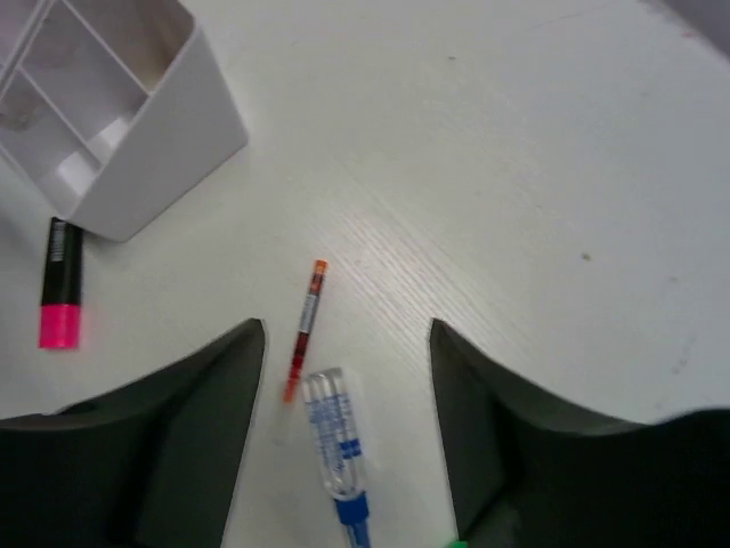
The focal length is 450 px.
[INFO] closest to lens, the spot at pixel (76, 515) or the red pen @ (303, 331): the spot at pixel (76, 515)
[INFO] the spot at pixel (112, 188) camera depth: 30 cm
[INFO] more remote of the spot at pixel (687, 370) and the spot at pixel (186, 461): the spot at pixel (687, 370)
